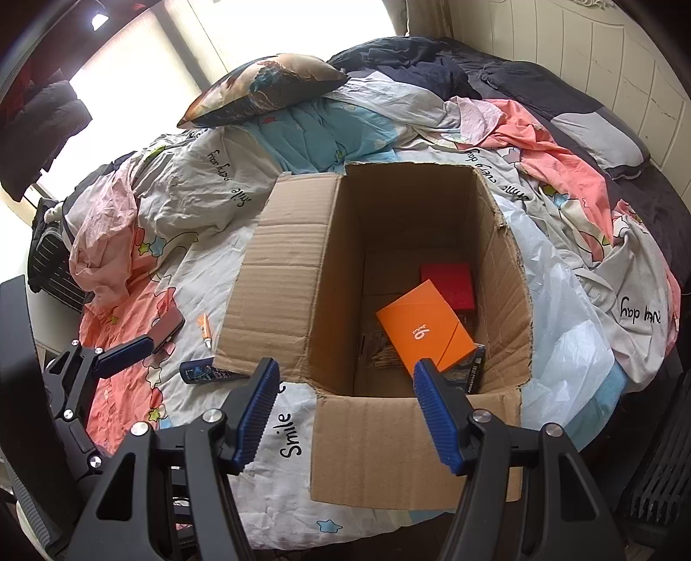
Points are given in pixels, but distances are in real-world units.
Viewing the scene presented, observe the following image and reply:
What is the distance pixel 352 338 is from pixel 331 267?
11.2 centimetres

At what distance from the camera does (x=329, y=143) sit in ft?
1.707

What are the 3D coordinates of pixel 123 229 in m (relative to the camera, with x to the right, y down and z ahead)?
(-0.571, -0.169, 0.487)

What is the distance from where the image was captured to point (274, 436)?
1.075ft

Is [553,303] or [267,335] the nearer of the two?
[267,335]

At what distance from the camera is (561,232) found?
333 mm

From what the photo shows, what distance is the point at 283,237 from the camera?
0.250 m

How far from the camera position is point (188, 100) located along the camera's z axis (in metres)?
0.861

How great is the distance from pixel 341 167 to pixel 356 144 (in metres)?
0.066

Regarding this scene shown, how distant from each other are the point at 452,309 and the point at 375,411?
0.193 metres

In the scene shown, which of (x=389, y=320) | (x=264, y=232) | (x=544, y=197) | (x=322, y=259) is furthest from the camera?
(x=544, y=197)

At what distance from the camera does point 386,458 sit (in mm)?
147

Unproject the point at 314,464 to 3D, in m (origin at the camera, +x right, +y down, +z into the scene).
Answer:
(-0.022, 0.117, 0.157)

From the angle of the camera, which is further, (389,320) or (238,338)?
(389,320)

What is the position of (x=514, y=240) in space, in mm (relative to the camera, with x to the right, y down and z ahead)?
(151, -50, 202)

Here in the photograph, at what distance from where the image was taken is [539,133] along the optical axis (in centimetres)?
40.9

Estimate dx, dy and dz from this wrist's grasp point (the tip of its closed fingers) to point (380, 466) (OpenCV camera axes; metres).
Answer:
(0.021, 0.075, 0.017)

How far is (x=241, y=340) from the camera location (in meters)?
0.205

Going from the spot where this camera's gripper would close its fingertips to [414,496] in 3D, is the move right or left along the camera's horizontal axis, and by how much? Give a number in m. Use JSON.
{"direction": "right", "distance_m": 0.043}

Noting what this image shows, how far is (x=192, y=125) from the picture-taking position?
44.0cm

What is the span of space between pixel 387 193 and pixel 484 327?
0.205m

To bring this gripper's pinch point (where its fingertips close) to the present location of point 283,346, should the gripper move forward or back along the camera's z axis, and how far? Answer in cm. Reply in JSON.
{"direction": "forward", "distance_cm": 7.1}

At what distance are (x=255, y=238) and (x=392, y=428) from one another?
0.214m

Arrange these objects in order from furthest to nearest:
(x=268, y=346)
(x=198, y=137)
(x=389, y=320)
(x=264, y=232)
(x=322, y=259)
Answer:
(x=198, y=137), (x=389, y=320), (x=264, y=232), (x=322, y=259), (x=268, y=346)

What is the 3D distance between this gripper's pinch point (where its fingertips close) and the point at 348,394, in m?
0.191

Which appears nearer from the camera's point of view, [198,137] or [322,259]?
[322,259]

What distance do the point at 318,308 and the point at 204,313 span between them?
347 millimetres
